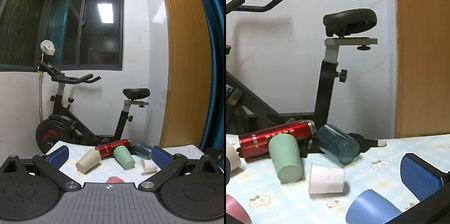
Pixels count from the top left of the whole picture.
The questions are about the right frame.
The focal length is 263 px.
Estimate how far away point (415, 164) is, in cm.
11.1
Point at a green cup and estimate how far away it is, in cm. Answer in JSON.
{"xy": [285, 162], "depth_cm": 50.1}
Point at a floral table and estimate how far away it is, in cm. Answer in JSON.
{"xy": [449, 158], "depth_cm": 52.3}
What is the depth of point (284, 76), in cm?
128.8
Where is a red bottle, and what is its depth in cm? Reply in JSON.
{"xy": [272, 131], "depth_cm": 60.7}
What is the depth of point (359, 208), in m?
0.351
